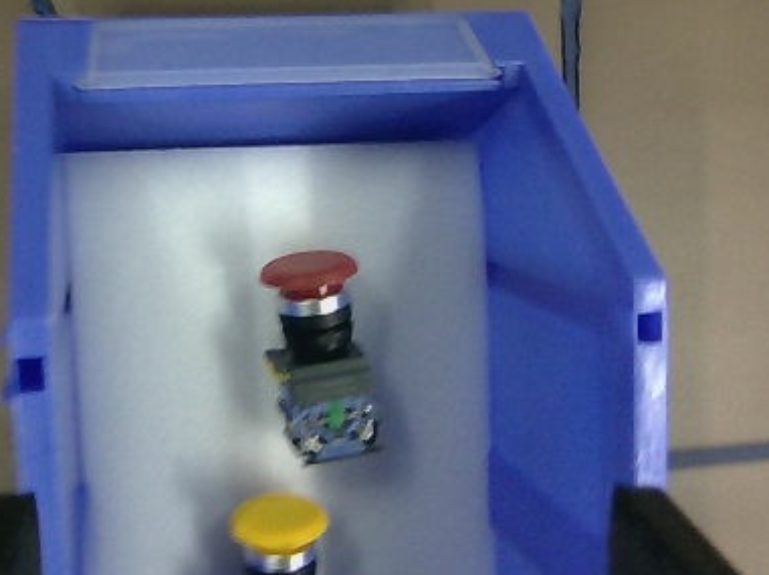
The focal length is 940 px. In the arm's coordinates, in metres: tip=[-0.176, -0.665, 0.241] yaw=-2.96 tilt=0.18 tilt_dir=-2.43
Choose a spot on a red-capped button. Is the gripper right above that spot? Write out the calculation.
Red-capped button: at (311, 275)
Spot straight below the gripper: (196, 311)
Error right in the picture ≈ 0.042 m
Error up in the picture ≈ 0.016 m
Picture right, in the arm's axes = (cos(yaw), sin(yaw)) = (cos(-2.96), sin(-2.96)) = (-0.984, -0.181)
Picture up, in the arm's axes = (-sin(yaw), cos(yaw)) = (0.181, -0.984)
Move = error right * picture right + error up * picture up = 0.042 * (-0.984, -0.181) + 0.016 * (0.181, -0.984) = (-0.038, -0.023) m
Goal = tip + move = (-0.176, -0.665) + (-0.038, -0.023) = (-0.214, -0.688) m
Length of the move = sqrt((-0.038)^2 + (-0.023)^2) = 0.044 m
Lined up (within 0.02 m)? 0.044 >= 0.02, so no
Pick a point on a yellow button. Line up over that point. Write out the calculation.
Yellow button: at (279, 523)
Spot straight below the gripper: (196, 311)
Error right in the picture ≈ 0.030 m
Error up in the picture ≈ -0.082 m
Picture right, in the arm's axes = (cos(yaw), sin(yaw)) = (cos(-2.96), sin(-2.96)) = (-0.984, -0.181)
Picture up, in the arm's axes = (-sin(yaw), cos(yaw)) = (0.181, -0.984)
Move = error right * picture right + error up * picture up = 0.030 * (-0.984, -0.181) + (-0.082) * (0.181, -0.984) = (-0.044, 0.075) m
Goal = tip + move = (-0.176, -0.665) + (-0.044, 0.075) = (-0.220, -0.590) m
Length of the move = sqrt((-0.044)^2 + 0.075^2) = 0.087 m
Already lined up (within 0.02 m)? 0.087 >= 0.02, so no
